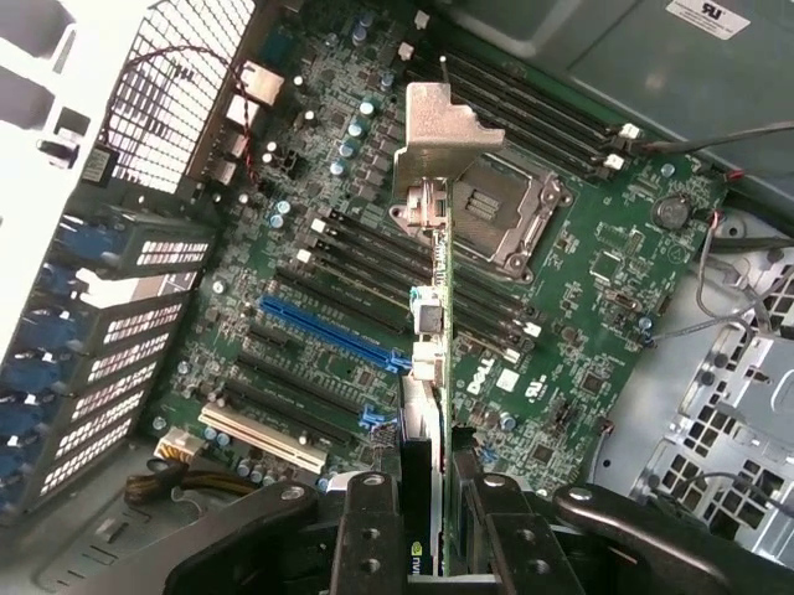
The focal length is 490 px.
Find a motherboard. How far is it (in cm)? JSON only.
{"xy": [579, 232], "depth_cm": 31.7}
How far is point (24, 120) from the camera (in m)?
0.308
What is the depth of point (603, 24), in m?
0.239
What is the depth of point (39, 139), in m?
0.154
